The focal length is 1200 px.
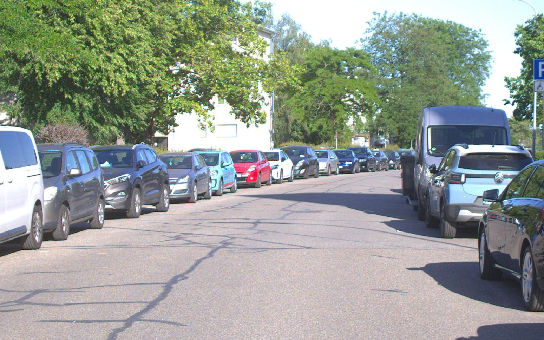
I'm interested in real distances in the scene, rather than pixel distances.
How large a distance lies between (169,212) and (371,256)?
38.8ft

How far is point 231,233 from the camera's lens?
2057 centimetres

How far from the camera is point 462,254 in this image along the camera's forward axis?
56.3 ft

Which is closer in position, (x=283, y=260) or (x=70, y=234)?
(x=283, y=260)

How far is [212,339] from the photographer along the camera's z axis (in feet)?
30.9

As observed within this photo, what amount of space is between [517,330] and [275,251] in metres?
7.51

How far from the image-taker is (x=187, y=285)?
42.5 feet

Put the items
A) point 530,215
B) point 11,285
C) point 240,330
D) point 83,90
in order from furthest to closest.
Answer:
1. point 83,90
2. point 11,285
3. point 530,215
4. point 240,330

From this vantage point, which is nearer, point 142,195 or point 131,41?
point 142,195

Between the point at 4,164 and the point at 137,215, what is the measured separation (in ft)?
33.7

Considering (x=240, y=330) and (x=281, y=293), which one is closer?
(x=240, y=330)

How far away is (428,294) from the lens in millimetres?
12404

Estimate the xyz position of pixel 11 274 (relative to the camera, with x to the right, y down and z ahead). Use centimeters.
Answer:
(-315, 126, 1454)

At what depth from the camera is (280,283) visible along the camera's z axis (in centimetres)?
1320

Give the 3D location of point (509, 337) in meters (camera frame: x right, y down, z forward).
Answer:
(1.92, 1.34, 9.76)

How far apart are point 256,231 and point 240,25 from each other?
4858 centimetres

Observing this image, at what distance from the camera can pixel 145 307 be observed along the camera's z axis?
11.2 metres

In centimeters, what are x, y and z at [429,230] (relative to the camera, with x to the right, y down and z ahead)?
(284, 108, 2176)

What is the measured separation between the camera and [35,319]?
10.6m

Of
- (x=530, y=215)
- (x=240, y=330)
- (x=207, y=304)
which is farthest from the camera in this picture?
(x=207, y=304)

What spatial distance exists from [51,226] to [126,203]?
703 centimetres

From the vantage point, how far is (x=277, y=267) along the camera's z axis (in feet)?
49.3

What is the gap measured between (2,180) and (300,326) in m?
7.33
